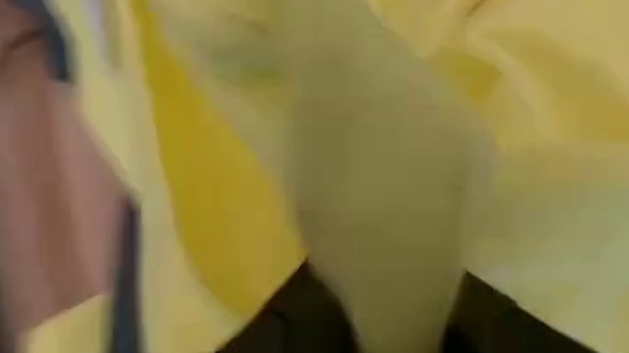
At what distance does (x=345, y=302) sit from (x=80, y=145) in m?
0.24

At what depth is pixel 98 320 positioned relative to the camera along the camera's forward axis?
0.25 m

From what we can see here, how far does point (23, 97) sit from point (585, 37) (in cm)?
27.3

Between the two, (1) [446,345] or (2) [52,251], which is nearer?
(1) [446,345]

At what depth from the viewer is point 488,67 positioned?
157mm

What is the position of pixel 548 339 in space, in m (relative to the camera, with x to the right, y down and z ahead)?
(0.027, 0.019, 0.066)

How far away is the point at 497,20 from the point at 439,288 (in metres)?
0.10

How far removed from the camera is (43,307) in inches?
10.60

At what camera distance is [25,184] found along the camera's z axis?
0.29m

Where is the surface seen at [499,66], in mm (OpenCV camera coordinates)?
(49, -30, 152)

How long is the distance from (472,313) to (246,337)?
2.9 centimetres

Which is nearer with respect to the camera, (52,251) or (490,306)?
(490,306)

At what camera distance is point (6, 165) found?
0.29 metres

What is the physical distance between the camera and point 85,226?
273mm

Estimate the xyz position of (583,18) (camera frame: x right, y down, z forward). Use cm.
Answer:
(7.1, -4.2, 14.9)

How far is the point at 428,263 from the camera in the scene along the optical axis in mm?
89

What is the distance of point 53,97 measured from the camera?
297 mm

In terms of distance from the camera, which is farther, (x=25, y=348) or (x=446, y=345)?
(x=25, y=348)

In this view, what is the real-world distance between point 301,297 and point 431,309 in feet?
0.06

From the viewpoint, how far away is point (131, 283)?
24.5cm

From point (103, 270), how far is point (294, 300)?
21.4 centimetres
